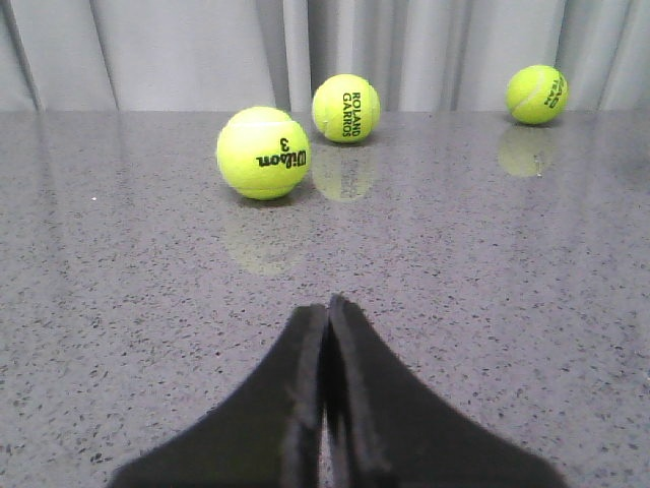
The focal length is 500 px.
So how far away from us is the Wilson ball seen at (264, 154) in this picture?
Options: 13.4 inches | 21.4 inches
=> 13.4 inches
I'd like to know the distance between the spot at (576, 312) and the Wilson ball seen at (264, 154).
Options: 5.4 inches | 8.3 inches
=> 8.3 inches
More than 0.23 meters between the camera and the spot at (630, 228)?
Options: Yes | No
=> Yes
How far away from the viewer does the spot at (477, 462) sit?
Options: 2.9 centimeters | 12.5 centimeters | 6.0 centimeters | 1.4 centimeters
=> 6.0 centimeters
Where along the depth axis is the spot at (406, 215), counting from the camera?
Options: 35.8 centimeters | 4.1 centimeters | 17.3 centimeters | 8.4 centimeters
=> 35.8 centimeters
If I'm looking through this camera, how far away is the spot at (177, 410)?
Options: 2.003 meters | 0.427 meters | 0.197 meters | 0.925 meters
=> 0.197 meters
